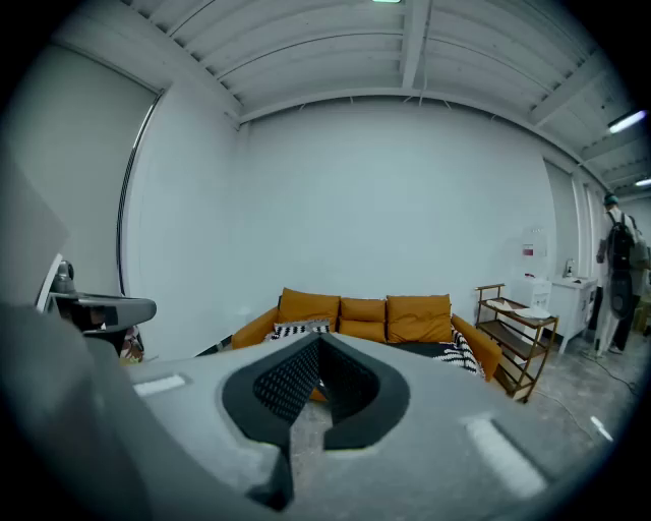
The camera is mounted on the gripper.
Please compute the straight-line distance between the surface at (396, 266) and the sofa at (417, 317). [m]
Answer:
0.45
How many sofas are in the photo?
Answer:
Just one
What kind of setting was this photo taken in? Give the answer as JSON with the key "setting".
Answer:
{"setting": "large indoor room with white walls"}
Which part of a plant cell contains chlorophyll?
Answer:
The chloroplast
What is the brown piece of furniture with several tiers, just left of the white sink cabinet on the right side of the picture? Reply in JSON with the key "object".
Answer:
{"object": "shelf cart"}
So how far away from us is the surface at (195, 181) in this picture in m?
Answer:
1.07
Is the sofa at (417, 317) less than 0.8 m out from the lens?
Answer:
No
Guess how far the surface at (315, 276) is from the lens. [m]
Answer:
1.40
